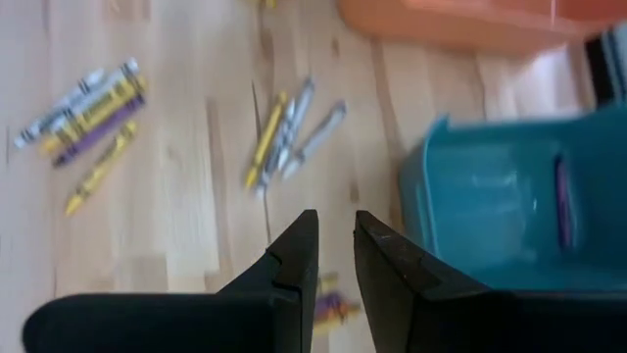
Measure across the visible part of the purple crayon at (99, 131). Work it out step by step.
Real size ≈ 9.3 cm
Endpoints: (54, 166), (143, 98)
Size in pixels = √((143 - 54)² + (166 - 98)²) = 112 px
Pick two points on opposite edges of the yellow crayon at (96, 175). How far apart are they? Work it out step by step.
Real size ≈ 9.5 cm
Endpoints: (66, 215), (136, 123)
Size in pixels = √((136 - 66)² + (215 - 123)²) = 116 px
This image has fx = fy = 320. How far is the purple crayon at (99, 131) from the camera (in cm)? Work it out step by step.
Depth = focal length × real size / size in pixels = 320 × 9.3 / 112 = 26.6 cm
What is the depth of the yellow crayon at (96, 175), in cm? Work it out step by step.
Depth = focal length × real size / size in pixels = 320 × 9.5 / 116 = 26.2 cm
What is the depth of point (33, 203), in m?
0.263
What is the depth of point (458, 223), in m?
0.302
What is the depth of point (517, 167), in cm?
31.3
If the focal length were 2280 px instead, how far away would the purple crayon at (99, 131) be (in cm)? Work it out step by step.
Depth = focal length × real size / size in pixels = 2280 × 9.3 / 112 = 189.3 cm
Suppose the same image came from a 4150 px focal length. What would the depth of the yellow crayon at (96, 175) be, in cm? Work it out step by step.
Depth = focal length × real size / size in pixels = 4150 × 9.5 / 116 = 339.9 cm
